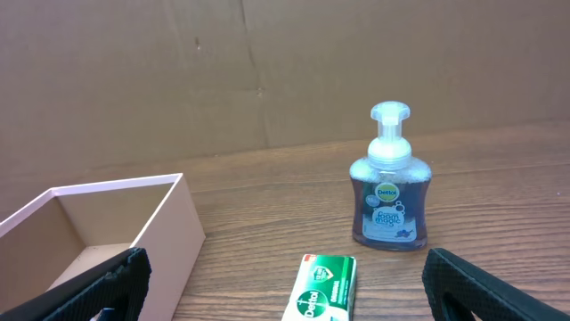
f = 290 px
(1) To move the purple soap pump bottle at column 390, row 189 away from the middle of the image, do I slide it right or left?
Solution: Right.
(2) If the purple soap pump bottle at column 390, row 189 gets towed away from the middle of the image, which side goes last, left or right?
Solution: Left.
